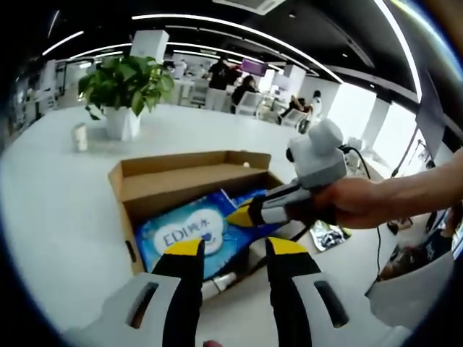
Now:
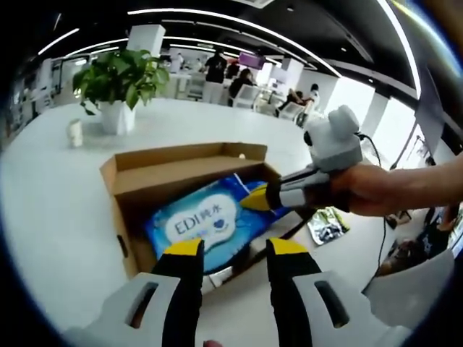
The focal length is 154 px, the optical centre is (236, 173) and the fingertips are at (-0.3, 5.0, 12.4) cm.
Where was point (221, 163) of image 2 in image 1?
[226, 171]
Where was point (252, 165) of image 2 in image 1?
[256, 174]
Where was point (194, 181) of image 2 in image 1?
[198, 190]
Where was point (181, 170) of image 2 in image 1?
[187, 178]
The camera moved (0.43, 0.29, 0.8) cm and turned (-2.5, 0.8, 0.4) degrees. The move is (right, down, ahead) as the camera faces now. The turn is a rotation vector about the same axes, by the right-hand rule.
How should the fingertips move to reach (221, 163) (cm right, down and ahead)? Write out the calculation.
In image 1: (226, 171)
Lens distortion: small
Without the rotation = (226, 171) rotated by (2.5, -0.8, -0.4) degrees = (224, 164)
Disparity in x = 224 - 221 = 3 px, too small to triangulate
Estimated depth ≈ 32.2 cm
Right of the camera = (x - centre x) * depth / focal length = (221 - 236) * 32.2 / 154 = -3.1 cm
Down from the camera = (y - centre y) * depth / focal length = (163 - 173) * 32.2 / 154 = -2.1 cm
From the fingertips = (right, down, depth) - fingertips = (-3.1, -2.1, 32.2) - (-0.3, 5.0, 12.4) = (-2.8, -7.1, 19.8) cm
Would closing now pinch that exact spot? no
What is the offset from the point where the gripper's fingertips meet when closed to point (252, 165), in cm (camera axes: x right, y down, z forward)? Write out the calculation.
In image 1: (256, 174)
Lens distortion: small
Without the rotation = (256, 174) rotated by (2.5, -0.8, -0.4) degrees = (254, 167)
Disparity in x = 254 - 252 = 2 px, too small to triangulate
Estimated depth ≈ 30.2 cm
Right of the camera ≈ 3.1 cm
Down from the camera ≈ -1.4 cm
From the fingertips = (right, down, depth) - fingertips = (3.1, -1.4, 30.2) - (-0.3, 5.0, 12.4) = (3.4, -6.4, 17.8) cm
Would closing now pinch that exact spot? no
